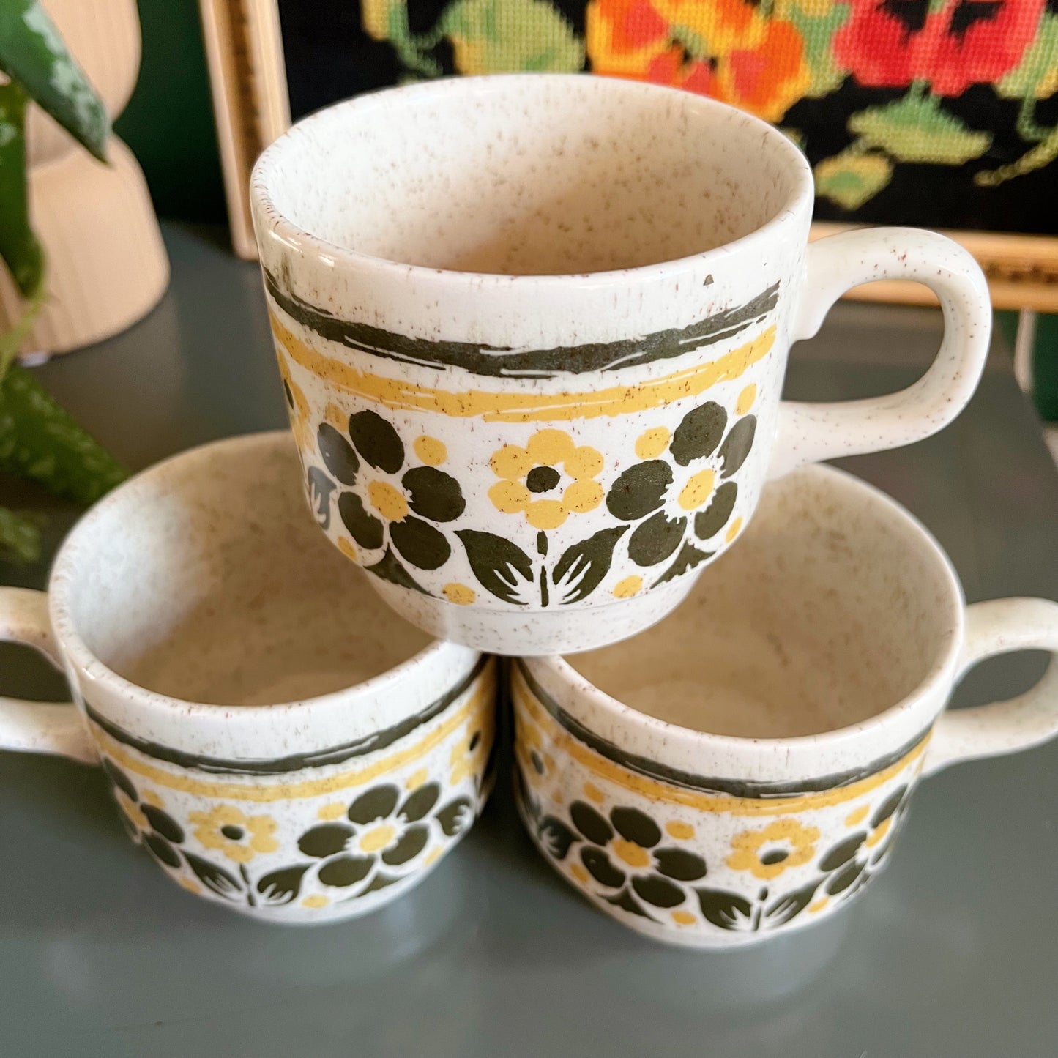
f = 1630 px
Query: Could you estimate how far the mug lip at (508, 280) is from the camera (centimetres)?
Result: About 21.8 centimetres.
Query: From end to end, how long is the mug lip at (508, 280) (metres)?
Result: About 0.080 metres.
